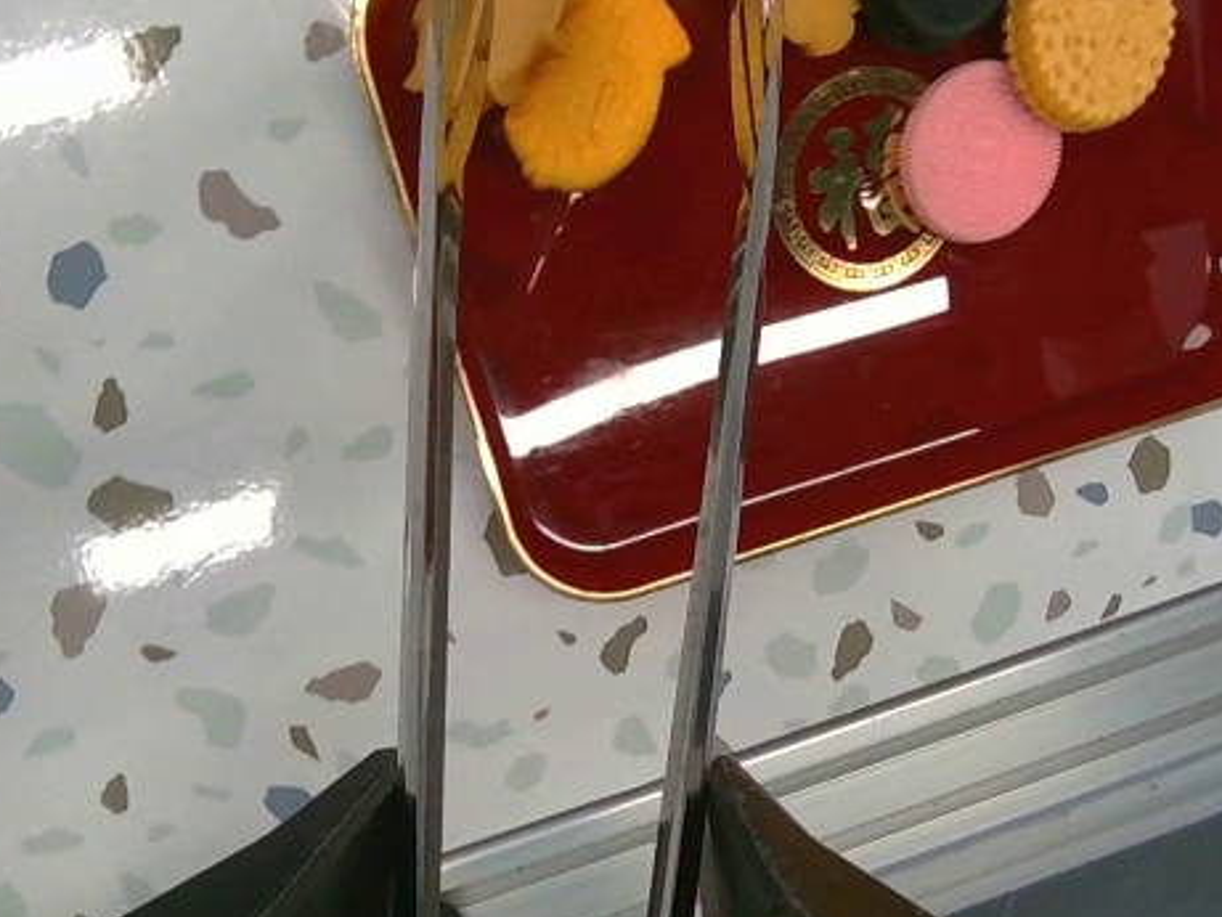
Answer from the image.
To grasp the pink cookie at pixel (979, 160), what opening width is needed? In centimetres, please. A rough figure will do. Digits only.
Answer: 4
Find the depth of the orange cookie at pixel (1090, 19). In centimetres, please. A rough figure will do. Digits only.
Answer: 25
